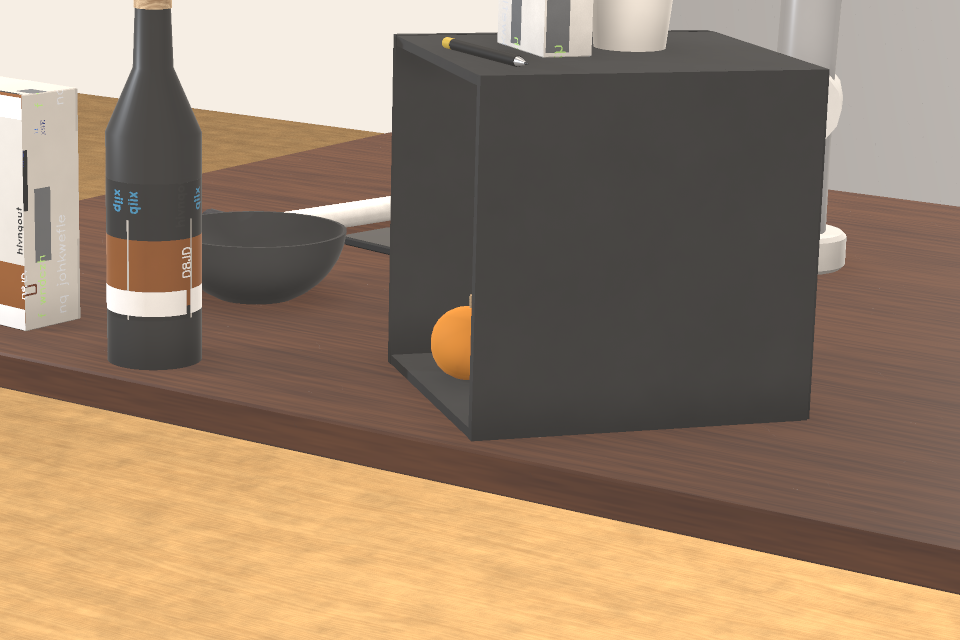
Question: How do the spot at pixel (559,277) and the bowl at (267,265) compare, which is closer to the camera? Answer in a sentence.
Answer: Between the spot at pixel (559,277) and the bowl at (267,265), the one that comes first in depth is the spot at pixel (559,277).

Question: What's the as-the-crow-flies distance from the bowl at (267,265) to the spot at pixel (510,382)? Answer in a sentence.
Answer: Measured in 3D, the distance from the bowl at (267,265) to the spot at pixel (510,382) is 1.4 ft.

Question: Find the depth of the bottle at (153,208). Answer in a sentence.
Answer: The depth of the bottle at (153,208) is 6.4 ft.

